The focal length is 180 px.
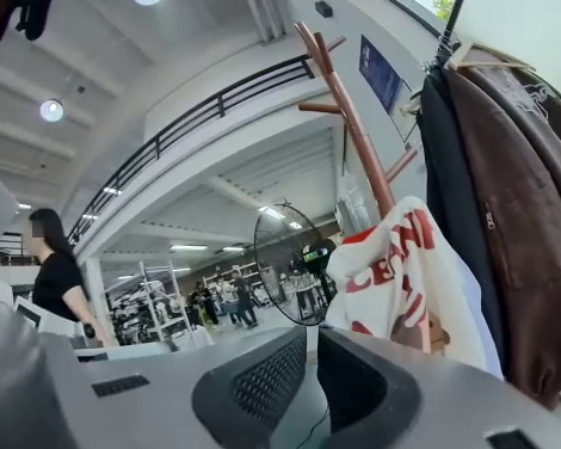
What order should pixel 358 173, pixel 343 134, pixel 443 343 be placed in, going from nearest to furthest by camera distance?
pixel 443 343, pixel 358 173, pixel 343 134

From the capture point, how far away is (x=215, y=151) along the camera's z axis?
6.592 ft

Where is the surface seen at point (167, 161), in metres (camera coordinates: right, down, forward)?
(-1.470, -0.808, 2.166)

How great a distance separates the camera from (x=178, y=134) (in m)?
2.572

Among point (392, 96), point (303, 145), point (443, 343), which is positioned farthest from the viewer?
point (303, 145)

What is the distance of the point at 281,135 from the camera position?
1846 millimetres

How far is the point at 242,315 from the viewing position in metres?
4.427

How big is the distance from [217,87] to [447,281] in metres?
3.508

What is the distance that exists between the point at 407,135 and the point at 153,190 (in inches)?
112.87

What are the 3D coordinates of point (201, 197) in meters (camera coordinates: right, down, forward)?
(-1.397, -0.474, 3.124)

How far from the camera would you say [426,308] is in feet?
0.504

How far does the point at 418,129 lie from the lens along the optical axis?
2.214ft

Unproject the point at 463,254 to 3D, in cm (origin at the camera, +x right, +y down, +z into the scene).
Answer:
(31.9, 5.0, 21.7)

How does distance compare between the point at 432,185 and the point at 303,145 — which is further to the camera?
the point at 303,145

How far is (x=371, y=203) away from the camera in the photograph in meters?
1.503

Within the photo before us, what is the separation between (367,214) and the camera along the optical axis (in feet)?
4.957

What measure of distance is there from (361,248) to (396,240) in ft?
0.205

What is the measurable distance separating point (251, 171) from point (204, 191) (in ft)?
2.834

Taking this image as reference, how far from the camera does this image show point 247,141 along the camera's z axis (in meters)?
1.897

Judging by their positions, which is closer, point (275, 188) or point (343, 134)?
point (343, 134)

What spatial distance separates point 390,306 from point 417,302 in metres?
0.033

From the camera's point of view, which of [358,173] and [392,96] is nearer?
[392,96]

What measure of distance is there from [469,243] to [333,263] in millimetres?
248
